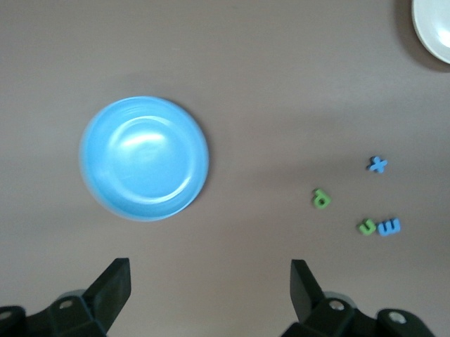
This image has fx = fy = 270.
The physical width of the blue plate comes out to 7.9 in.
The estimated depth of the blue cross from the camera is 18.1 in.
